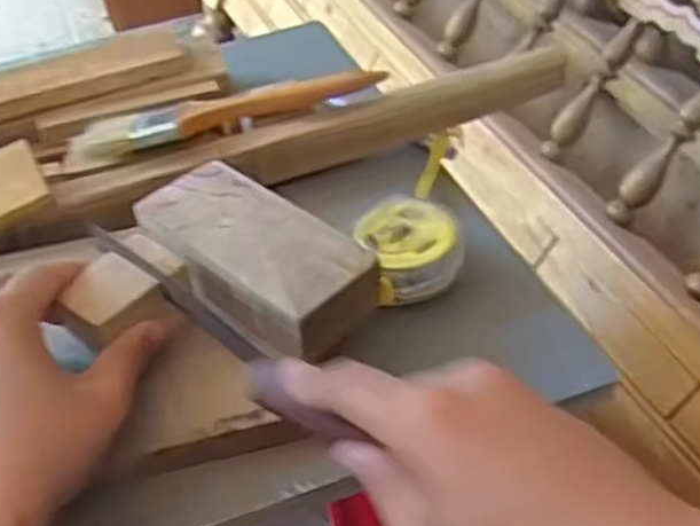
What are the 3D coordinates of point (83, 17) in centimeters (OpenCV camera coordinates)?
(-69.1, -62.2, 221.2)

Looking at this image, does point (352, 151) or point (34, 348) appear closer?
point (34, 348)

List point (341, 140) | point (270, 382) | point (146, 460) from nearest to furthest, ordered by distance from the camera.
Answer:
1. point (270, 382)
2. point (146, 460)
3. point (341, 140)

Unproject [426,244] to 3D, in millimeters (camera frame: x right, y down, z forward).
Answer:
(39, -8, 449)

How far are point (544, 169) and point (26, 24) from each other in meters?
1.767

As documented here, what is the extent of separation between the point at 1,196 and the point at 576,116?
0.568 meters

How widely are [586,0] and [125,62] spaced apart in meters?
0.551

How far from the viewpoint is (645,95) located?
2.897 feet

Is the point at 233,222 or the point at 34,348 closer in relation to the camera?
the point at 34,348

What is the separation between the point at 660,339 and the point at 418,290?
1.126 feet

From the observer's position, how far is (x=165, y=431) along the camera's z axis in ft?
1.253

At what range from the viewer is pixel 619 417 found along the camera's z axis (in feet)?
2.390

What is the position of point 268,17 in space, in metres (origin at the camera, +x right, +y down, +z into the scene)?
(-0.124, -0.354, 1.288)

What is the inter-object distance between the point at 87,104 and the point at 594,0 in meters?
0.580

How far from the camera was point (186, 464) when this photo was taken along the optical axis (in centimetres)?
37.8

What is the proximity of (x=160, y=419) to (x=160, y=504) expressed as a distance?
0.041 m

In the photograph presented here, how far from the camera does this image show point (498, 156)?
0.876m

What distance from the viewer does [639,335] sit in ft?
2.375

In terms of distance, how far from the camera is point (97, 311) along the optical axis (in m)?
0.387

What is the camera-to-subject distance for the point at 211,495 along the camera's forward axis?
1.235ft

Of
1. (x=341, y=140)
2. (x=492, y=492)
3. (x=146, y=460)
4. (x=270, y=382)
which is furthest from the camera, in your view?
(x=341, y=140)

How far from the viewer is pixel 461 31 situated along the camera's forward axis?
0.992m
